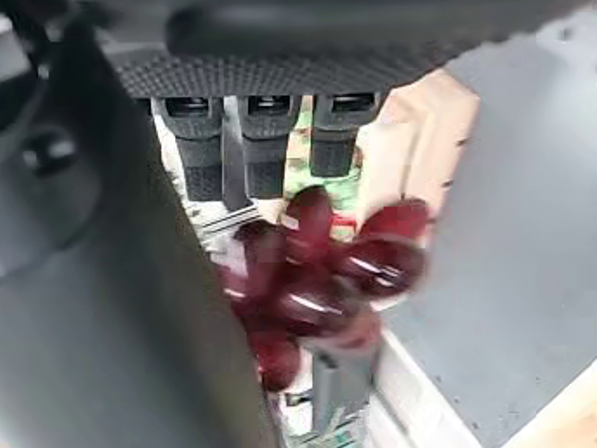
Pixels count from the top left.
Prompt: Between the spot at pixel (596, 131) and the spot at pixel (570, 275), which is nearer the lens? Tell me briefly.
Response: The spot at pixel (596, 131).

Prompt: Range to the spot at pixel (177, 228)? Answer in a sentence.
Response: The spot at pixel (177, 228) sits about 2.6 in away.

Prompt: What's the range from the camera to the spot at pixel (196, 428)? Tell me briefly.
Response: Roughly 2.7 in.

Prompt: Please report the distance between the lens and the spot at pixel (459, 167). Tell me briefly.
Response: Estimated at 29.1 in.

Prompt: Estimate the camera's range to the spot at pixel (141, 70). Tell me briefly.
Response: Roughly 2.9 in from the viewpoint.

